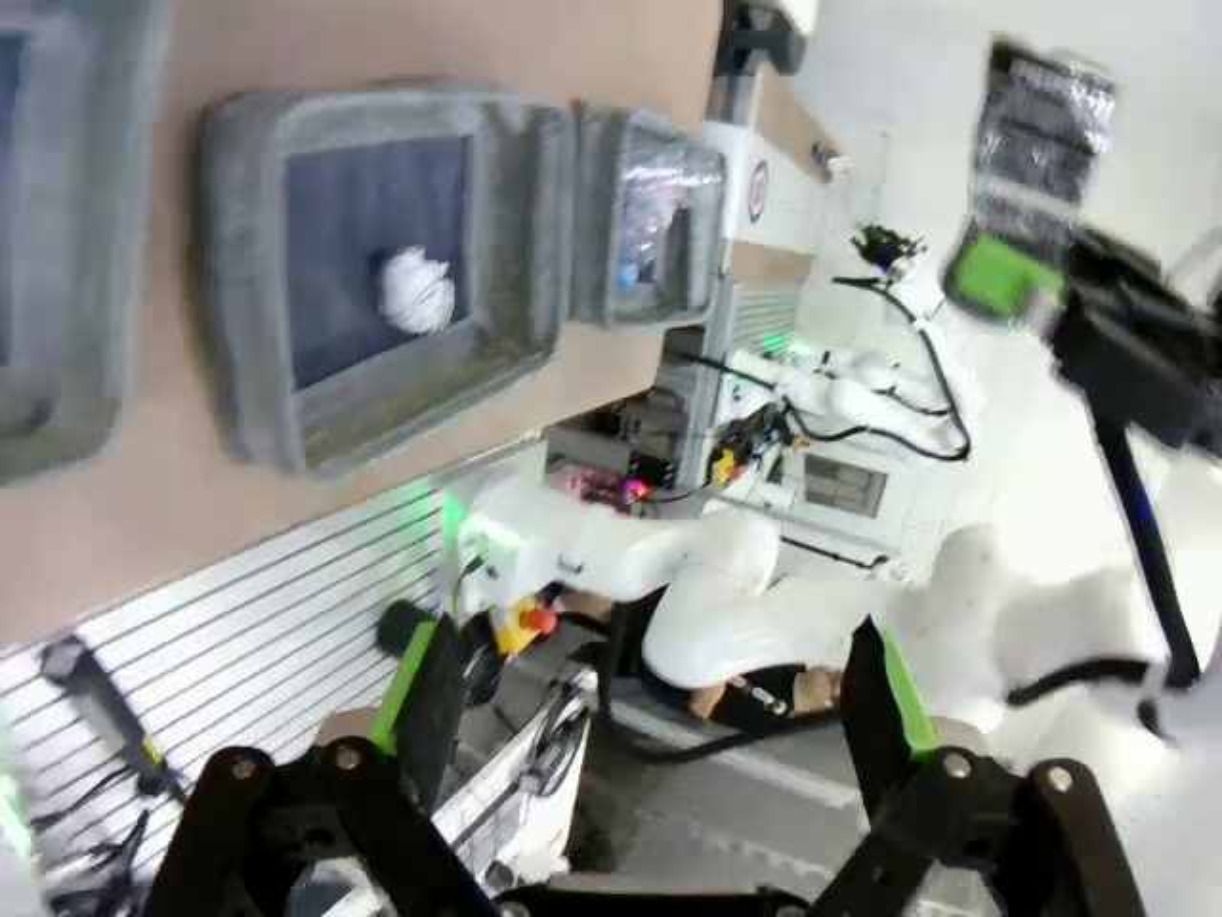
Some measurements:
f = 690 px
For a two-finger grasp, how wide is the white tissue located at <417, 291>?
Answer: Just about 4.9 cm.
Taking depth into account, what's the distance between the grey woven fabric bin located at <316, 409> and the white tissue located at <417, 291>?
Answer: They're about 10.5 cm apart.
